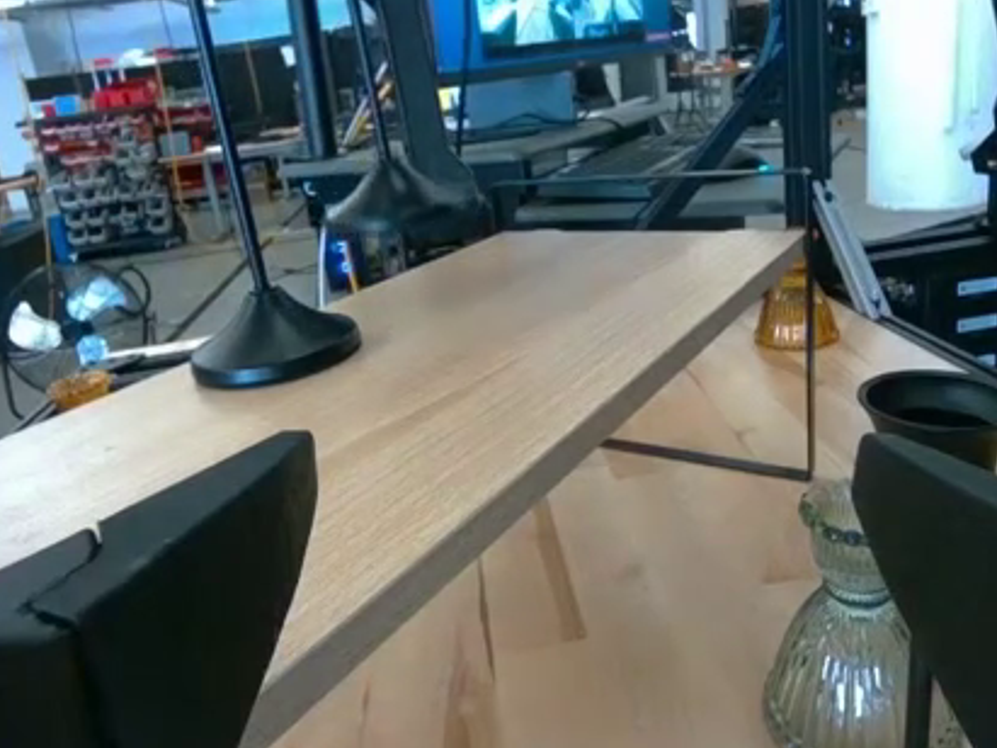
> What lateral offset do the fingertips have to make up to be aligned with the wooden board seen at (530, 336)? Answer in millimetres. A rough figure will do.
left 6 mm
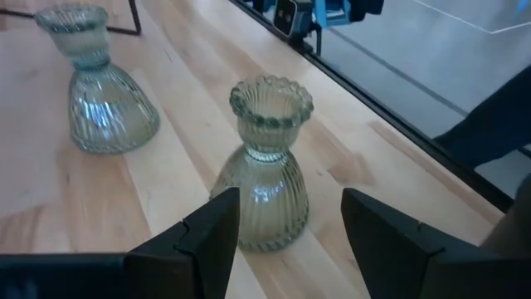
> What lateral offset do the fingertips have to make up to be aligned with the wooden board seen at (85, 203)? Answer in millimetres. A rough figure will do.
left 130 mm
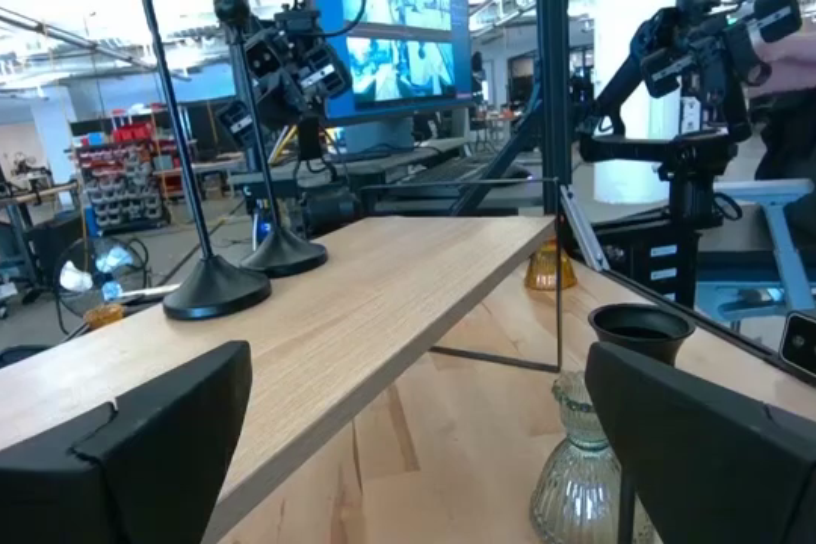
> What lateral offset do the fingertips have to make up to be aligned with the wooden board seen at (351, 318)? Answer in millimetres. A rough figure will do.
left 24 mm
